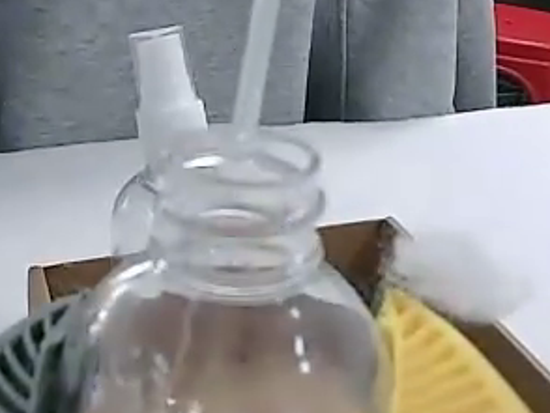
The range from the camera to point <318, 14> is 0.53 meters.
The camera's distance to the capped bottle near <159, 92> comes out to 0.26 meters.
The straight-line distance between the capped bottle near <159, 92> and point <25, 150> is 0.26 meters.
